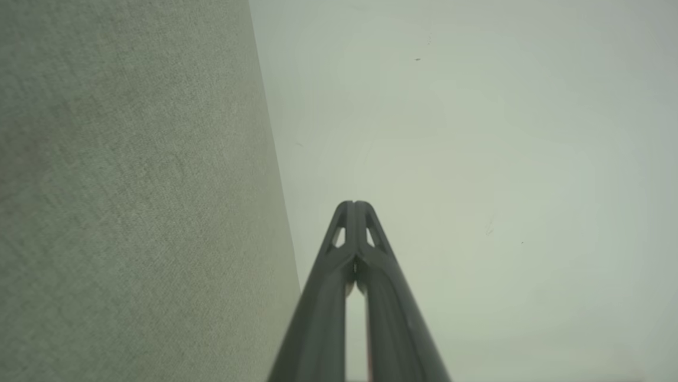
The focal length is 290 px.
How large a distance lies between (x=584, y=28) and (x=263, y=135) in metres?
0.50

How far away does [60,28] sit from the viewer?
12.0 cm

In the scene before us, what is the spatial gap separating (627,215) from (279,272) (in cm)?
67.8

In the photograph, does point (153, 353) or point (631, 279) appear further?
point (631, 279)

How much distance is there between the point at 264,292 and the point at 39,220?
0.30m

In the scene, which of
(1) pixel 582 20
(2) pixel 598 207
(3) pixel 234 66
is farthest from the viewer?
(2) pixel 598 207

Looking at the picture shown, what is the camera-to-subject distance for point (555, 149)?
499 mm

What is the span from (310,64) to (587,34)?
430mm

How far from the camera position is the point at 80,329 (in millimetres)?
132

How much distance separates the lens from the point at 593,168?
1.658 ft

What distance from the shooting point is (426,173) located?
0.55 m

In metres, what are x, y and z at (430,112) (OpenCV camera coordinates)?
(0.158, -0.135, 0.495)

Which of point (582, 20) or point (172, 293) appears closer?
point (172, 293)

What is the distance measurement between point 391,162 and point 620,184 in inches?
17.06

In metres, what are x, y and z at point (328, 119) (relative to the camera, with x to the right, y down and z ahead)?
(-0.018, -0.128, 0.519)

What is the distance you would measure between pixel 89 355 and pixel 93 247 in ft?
0.18

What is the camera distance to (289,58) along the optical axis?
1.599 feet

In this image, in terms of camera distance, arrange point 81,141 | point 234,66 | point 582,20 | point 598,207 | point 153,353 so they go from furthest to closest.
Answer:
point 598,207
point 582,20
point 234,66
point 153,353
point 81,141

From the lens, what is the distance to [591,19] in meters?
0.41

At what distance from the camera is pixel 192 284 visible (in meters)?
0.22

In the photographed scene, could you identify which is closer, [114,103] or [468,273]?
[114,103]

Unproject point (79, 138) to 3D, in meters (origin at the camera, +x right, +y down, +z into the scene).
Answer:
(-0.120, -0.025, 0.131)

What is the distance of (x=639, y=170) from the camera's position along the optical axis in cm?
49.8
